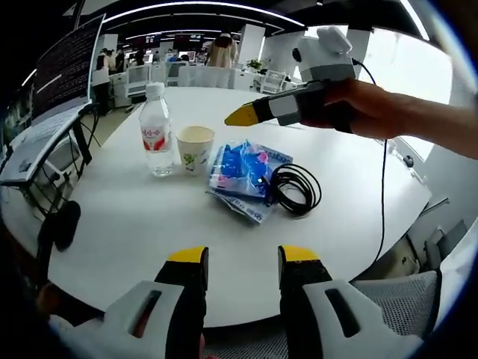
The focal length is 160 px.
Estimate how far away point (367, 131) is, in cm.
14.5
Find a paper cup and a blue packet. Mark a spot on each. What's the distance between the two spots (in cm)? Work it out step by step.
Paper cup: pixel (196, 146), depth ≈ 25.4 cm
Blue packet: pixel (242, 170), depth ≈ 27.3 cm
Gap across the image ≈ 8.8 cm
Depth gap = 27.3 - 25.4 = 1.9 cm
Distance = sqrt(gap across the image^2 + depth gap^2) = sqrt(8.8^2 + 1.9^2) = 9.0 cm
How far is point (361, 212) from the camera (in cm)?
31.0
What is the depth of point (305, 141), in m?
0.532
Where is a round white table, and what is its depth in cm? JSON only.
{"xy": [134, 224], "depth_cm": 19.8}
